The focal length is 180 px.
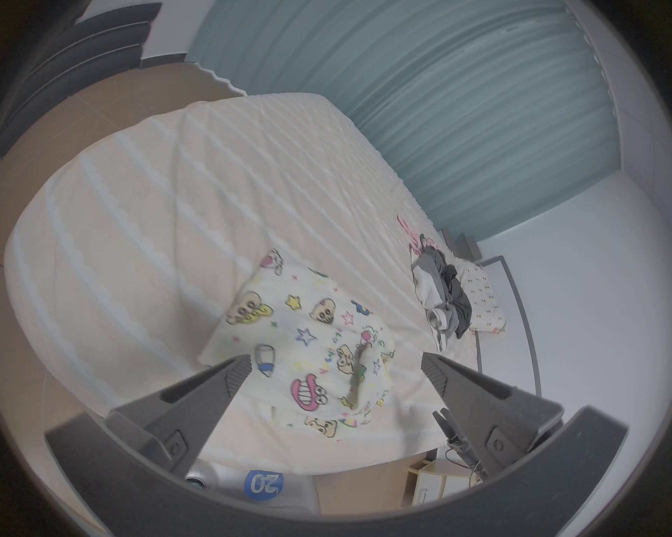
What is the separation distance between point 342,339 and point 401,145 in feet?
4.93

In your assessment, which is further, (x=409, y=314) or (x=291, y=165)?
(x=409, y=314)

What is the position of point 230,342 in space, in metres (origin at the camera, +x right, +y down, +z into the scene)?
(-0.111, 0.078, 0.169)

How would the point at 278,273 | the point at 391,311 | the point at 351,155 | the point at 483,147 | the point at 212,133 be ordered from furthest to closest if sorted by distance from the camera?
1. the point at 483,147
2. the point at 351,155
3. the point at 391,311
4. the point at 212,133
5. the point at 278,273

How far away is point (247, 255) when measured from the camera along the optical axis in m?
0.25

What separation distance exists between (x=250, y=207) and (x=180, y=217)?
0.11 m

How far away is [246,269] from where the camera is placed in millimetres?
243

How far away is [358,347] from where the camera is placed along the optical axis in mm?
277

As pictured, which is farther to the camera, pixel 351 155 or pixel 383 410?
pixel 351 155

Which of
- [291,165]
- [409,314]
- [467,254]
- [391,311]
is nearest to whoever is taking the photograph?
[291,165]

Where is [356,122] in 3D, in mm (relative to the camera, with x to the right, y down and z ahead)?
(163, -1088, 1123)

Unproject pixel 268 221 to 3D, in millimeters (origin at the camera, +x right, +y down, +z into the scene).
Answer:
(-115, -83, 300)

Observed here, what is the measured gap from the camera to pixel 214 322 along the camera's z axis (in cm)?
18.7

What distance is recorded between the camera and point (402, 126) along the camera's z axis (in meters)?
1.08

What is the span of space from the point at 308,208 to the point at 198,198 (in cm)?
22.2

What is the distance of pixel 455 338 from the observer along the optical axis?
31.09 inches

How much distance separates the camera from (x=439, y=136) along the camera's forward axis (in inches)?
41.59

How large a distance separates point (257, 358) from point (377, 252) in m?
0.43

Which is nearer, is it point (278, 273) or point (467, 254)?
point (278, 273)

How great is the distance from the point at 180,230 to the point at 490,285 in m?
2.01

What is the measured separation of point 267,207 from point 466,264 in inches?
64.36

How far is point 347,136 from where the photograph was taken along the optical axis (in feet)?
2.56

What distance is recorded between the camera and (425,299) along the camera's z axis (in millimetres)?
612
